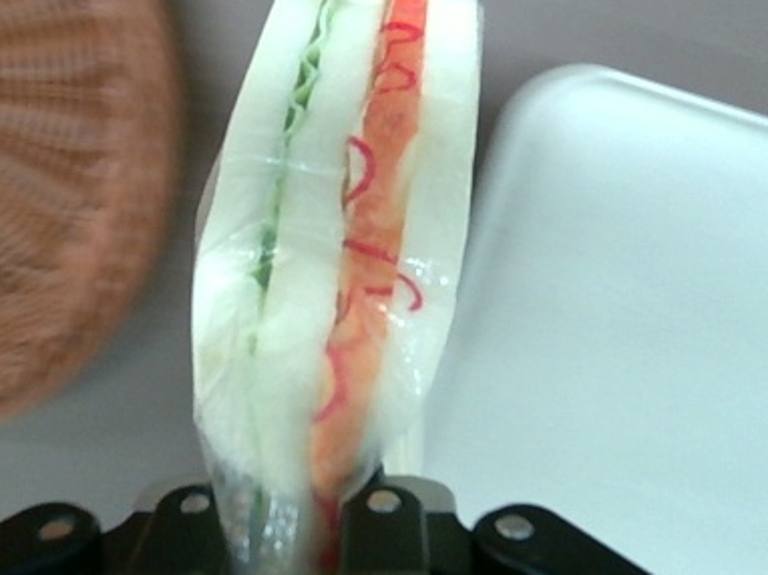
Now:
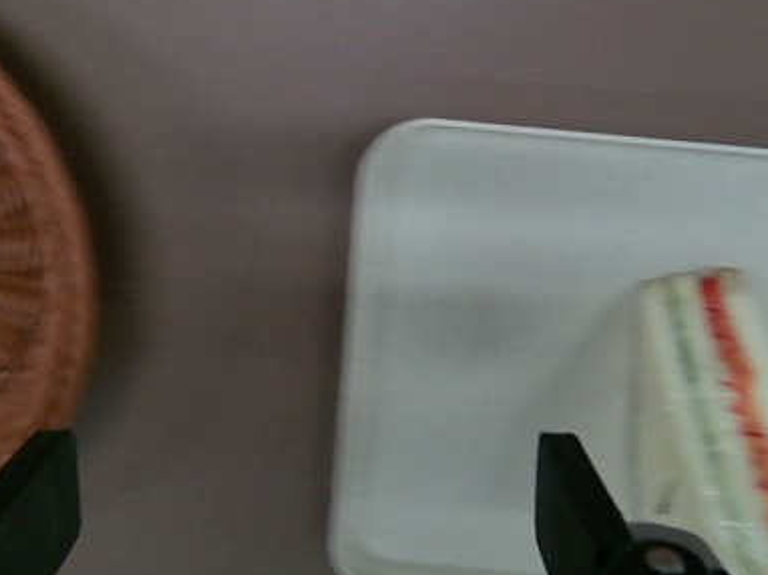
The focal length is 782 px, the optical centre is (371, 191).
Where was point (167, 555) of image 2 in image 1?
hidden
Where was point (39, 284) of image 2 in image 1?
[90, 172]
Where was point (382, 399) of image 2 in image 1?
[460, 386]
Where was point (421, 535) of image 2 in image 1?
hidden
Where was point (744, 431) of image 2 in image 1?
moved
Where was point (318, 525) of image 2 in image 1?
hidden
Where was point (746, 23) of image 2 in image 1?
out of view
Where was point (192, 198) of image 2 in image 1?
hidden
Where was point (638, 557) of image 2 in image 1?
on the gripper
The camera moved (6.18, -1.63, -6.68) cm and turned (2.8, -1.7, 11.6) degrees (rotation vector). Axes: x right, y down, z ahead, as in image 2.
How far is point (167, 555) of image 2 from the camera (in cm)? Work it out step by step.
In image 1: hidden, so can't triangulate
Depth ≈ 43.6 cm
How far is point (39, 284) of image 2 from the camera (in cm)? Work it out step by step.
In image 1: (90, 172)
Lens distortion: small
With the camera's turn undone = (90, 172) rotated by (-2.8, 1.7, -11.6) degrees = (121, 264)
Parallax in x = 121 − 39 = 82 px
Pixels from centre = 121 − 371 = -250 px
Depth = (focal length × move right − pixels from centre × move ahead) ÷ parallax = (782 × 6.18 − (-250) × (-6.68)) ÷ 82 = (4832.76 − 1670) ÷ 82 = 3162.76 ÷ 82 = 38.6 cm
